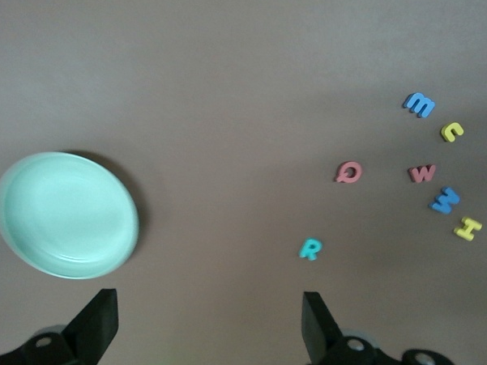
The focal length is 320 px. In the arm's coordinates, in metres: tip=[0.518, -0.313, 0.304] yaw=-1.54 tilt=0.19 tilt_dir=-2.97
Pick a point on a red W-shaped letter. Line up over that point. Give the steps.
Red W-shaped letter: pixel (425, 172)
Spot straight below the gripper: (216, 172)
Offset right in the picture ≈ 0.313 m
Offset up in the picture ≈ -0.008 m
Picture right, in the arm's axes = (cos(yaw), sin(yaw)) = (cos(-1.54), sin(-1.54)) = (0.031, -1.000)
Picture up, in the arm's axes = (-sin(yaw), cos(yaw)) = (1.000, 0.031)
Move = offset right × picture right + offset up × picture up = 0.313 × (0.031, -1.000) + (-0.008) × (1.000, 0.031) = (0.002, -0.313) m
New position = tip + move = (0.518, -0.313) + (0.002, -0.313) = (0.520, -0.626) m
Length of the move = √(0.002² + (-0.313)²) = 0.313 m
Lined up before moving (within 0.02 m)? 0.313 ≥ 0.02, so no
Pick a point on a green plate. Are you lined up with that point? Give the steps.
Green plate: pixel (66, 216)
Spot straight below the gripper: (216, 172)
Offset right in the picture ≈ -0.231 m
Offset up in the picture ≈ -0.062 m
Picture right, in the arm's axes = (cos(yaw), sin(yaw)) = (cos(-1.54), sin(-1.54)) = (0.031, -1.000)
Picture up, in the arm's axes = (-sin(yaw), cos(yaw)) = (1.000, 0.031)
Move = offset right × picture right + offset up × picture up = -0.231 × (0.031, -1.000) + (-0.062) × (1.000, 0.031) = (-0.069, 0.229) m
New position = tip + move = (0.518, -0.313) + (-0.069, 0.229) = (0.449, -0.084) m
Length of the move = √((-0.069)² + 0.229²) = 0.239 m
Lined up (within 0.02 m)? 0.239 ≥ 0.02, so no
